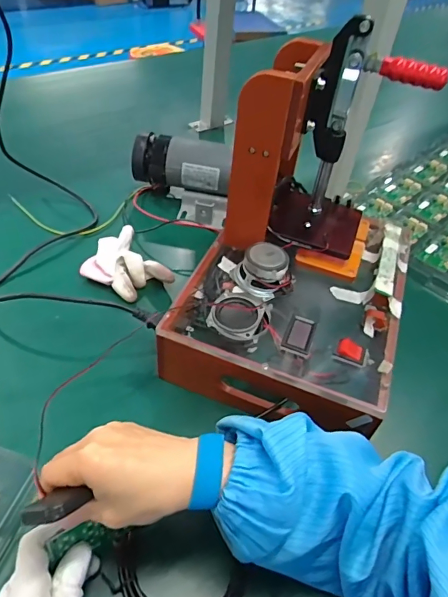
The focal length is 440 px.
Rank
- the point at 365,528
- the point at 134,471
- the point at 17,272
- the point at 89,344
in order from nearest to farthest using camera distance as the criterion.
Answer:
1. the point at 134,471
2. the point at 365,528
3. the point at 89,344
4. the point at 17,272

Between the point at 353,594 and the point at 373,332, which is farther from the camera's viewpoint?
the point at 373,332

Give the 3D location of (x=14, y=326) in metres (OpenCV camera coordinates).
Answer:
(-0.264, 0.036, 0.552)

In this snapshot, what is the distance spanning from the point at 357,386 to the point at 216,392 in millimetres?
149

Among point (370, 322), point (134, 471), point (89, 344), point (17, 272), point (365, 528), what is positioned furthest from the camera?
point (17, 272)

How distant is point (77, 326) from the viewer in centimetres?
55.4

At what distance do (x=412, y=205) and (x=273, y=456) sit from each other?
651mm

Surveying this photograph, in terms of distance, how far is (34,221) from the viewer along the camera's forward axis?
67.1 cm

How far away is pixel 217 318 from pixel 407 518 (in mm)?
242

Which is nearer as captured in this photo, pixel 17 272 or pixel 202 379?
pixel 202 379

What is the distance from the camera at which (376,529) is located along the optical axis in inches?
12.72

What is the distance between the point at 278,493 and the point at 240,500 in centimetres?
2.6

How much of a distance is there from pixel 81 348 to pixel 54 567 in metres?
0.246

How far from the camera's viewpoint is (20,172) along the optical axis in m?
0.742

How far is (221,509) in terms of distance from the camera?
303 mm

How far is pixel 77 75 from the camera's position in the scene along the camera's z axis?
1.280 metres

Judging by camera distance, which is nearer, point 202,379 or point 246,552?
point 246,552

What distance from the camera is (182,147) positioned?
68.2 cm

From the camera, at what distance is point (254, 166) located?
1.509ft

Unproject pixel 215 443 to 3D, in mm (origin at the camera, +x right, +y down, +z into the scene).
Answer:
(-6, 108, 329)

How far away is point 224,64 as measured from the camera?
85.2cm

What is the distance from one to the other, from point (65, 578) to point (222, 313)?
26.3 cm

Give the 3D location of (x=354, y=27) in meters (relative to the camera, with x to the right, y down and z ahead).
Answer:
(0.120, -0.250, 0.397)
